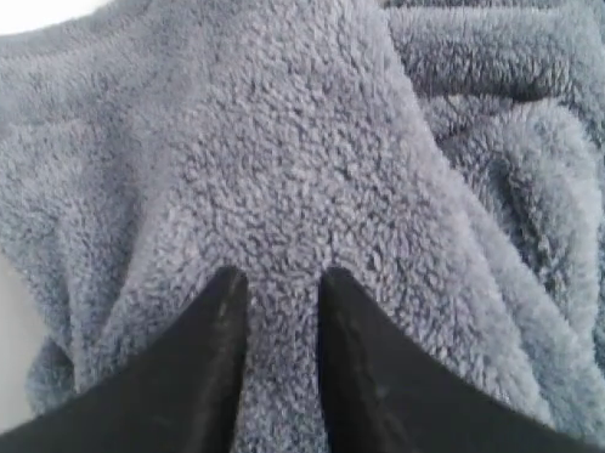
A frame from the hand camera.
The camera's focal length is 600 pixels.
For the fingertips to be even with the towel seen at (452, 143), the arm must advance 73 mm.
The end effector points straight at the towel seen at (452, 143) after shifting 53 mm right and 19 mm up.
